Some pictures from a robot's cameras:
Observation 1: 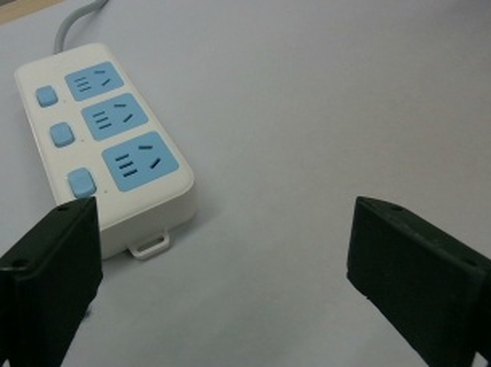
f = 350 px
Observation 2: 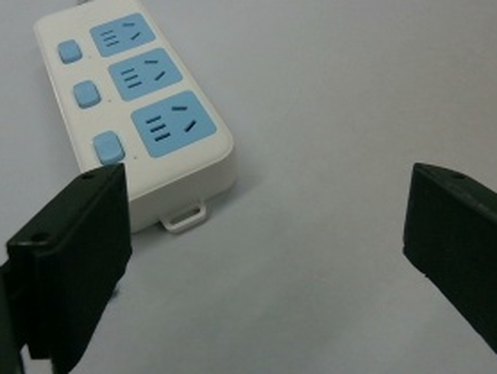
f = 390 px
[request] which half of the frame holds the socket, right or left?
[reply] Left.
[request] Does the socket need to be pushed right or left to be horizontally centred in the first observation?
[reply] Right.
